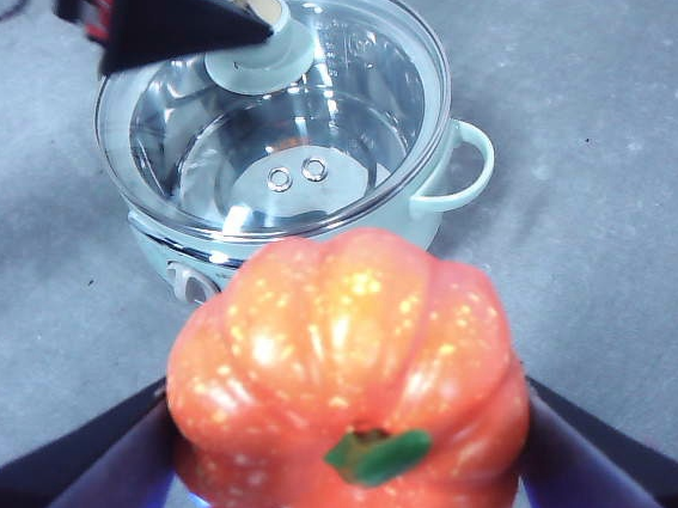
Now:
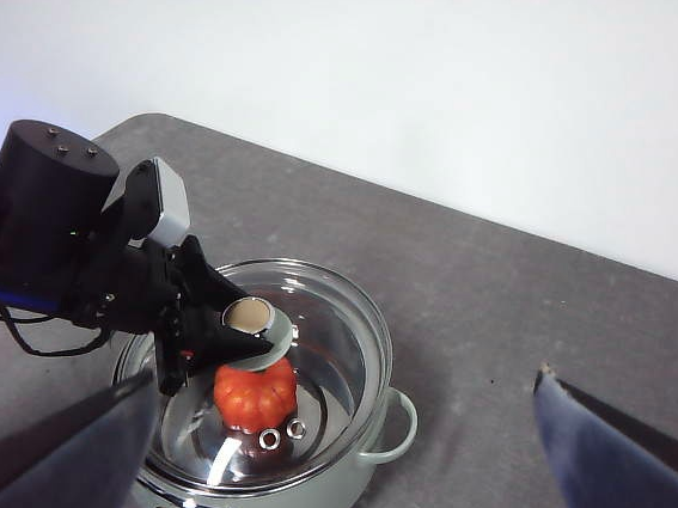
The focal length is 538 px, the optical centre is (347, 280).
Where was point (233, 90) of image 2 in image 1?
out of view
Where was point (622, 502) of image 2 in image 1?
on the gripper
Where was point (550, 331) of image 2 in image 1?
[670, 78]
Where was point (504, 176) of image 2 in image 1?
out of view
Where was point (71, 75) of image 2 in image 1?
out of view
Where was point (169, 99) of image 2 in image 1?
out of view
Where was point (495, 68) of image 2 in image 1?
out of view
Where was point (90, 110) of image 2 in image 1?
out of view
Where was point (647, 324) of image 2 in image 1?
out of view
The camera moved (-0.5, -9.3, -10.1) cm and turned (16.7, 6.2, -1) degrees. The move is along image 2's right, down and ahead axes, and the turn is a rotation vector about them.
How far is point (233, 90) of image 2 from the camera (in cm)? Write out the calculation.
In image 1: out of view, so can't triangulate
Depth: about 93.2 cm
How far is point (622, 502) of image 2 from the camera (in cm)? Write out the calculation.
In image 1: it moves with the camera, so can't triangulate
Depth: about 9.7 cm
